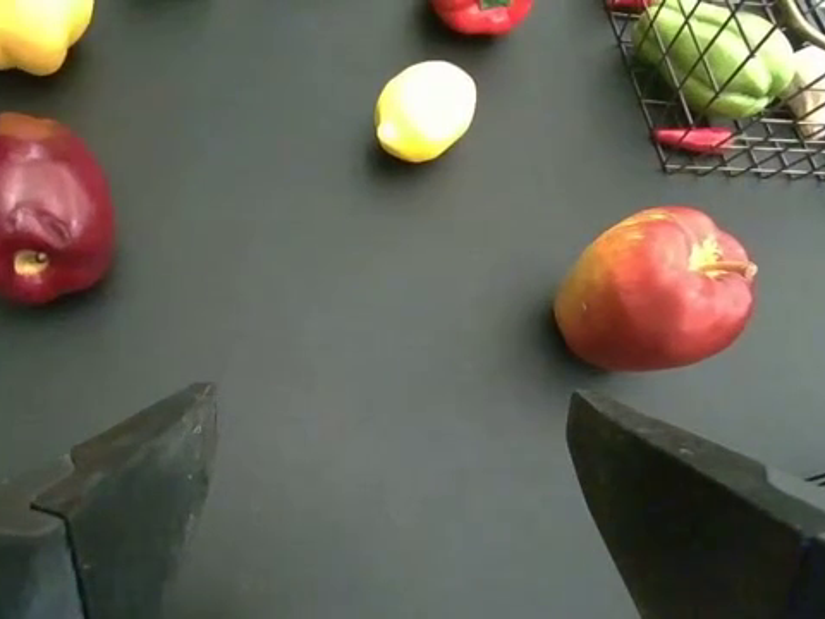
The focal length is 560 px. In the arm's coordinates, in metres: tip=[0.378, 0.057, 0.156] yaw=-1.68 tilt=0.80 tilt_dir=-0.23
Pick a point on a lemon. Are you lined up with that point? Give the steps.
Lemon: at (427, 97)
Where the gripper would land if lowered straight down: (329, 501)
Gap right in the image ≈ 0.045 m
Gap up in the image ≈ 0.203 m
Image right, in the arm's axes = (cos(yaw), sin(yaw)) = (cos(-1.68), sin(-1.68)) = (-0.109, -0.994)
Image up, in the arm's axes = (-sin(yaw), cos(yaw)) = (0.994, -0.109)
Move = gap right · image right + gap up · image up = 0.045 · (-0.109, -0.994) + 0.203 · (0.994, -0.109) = (0.197, -0.067) m
Target = tip + move = (0.378, 0.057) + (0.197, -0.067) = (0.575, -0.010) m
Length of the move = √(0.197² + (-0.067)²) = 0.208 m
Lined up (within 0.02 m)? 0.208 ≥ 0.02, so no
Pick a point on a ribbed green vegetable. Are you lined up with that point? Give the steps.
Ribbed green vegetable: at (760, 83)
Where the gripper would land if lowered straight down: (329, 501)
Gap right in the image ≈ 0.267 m
Gap up in the image ≈ 0.251 m
Image right, in the arm's axes = (cos(yaw), sin(yaw)) = (cos(-1.68), sin(-1.68)) = (-0.109, -0.994)
Image up, in the arm's axes = (-sin(yaw), cos(yaw)) = (0.994, -0.109)
Move = gap right · image right + gap up · image up = 0.267 · (-0.109, -0.994) + 0.251 · (0.994, -0.109) = (0.220, -0.293) m
Target = tip + move = (0.378, 0.057) + (0.220, -0.293) = (0.598, -0.236) m
Length of the move = √(0.220² + (-0.293)²) = 0.366 m
Lined up (within 0.02 m)? 0.366 ≥ 0.02, so no
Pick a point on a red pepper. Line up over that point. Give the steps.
Red pepper: at (707, 140)
Where the gripper would land if lowered straight down: (329, 501)
Gap right in the image ≈ 0.252 m
Gap up in the image ≈ 0.234 m
Image right, in the arm's axes = (cos(yaw), sin(yaw)) = (cos(-1.68), sin(-1.68)) = (-0.109, -0.994)
Image up, in the arm's axes = (-sin(yaw), cos(yaw)) = (0.994, -0.109)
Move = gap right · image right + gap up · image up = 0.252 · (-0.109, -0.994) + 0.234 · (0.994, -0.109) = (0.205, -0.276) m
Target = tip + move = (0.378, 0.057) + (0.205, -0.276) = (0.583, -0.219) m
Length of the move = √(0.205² + (-0.276)²) = 0.344 m
Lined up already (within 0.02 m)? 0.344 ≥ 0.02, so no
